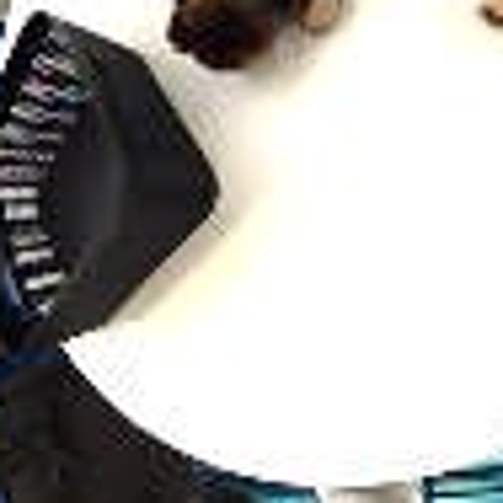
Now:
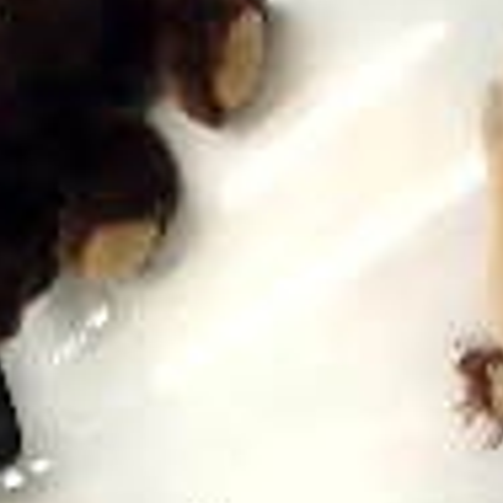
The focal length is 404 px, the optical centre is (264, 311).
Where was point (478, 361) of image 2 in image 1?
[485, 9]
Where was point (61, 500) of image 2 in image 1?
[256, 217]
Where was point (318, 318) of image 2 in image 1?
[419, 21]
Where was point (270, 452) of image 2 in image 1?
[409, 88]
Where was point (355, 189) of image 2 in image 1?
out of view
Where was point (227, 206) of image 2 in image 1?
out of view
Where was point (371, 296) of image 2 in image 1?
[439, 7]
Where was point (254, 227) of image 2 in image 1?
out of view
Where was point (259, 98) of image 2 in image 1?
out of view
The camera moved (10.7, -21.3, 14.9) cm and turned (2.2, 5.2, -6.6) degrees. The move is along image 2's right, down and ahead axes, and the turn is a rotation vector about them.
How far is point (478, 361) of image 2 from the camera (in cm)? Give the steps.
Match in image 1: (485, 9)
Lens distortion: too large to triangulate
Estimated depth ≈ 10.7 cm
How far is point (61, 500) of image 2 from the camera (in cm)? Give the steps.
Match in image 1: (256, 217)
Lens distortion: too large to triangulate
Estimated depth ≈ 24.9 cm
